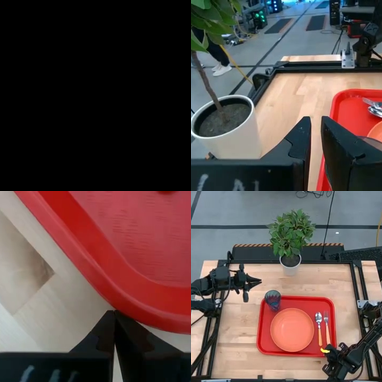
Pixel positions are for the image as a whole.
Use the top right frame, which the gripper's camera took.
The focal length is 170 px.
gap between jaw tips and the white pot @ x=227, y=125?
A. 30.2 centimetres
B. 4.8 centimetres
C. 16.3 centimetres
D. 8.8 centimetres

A

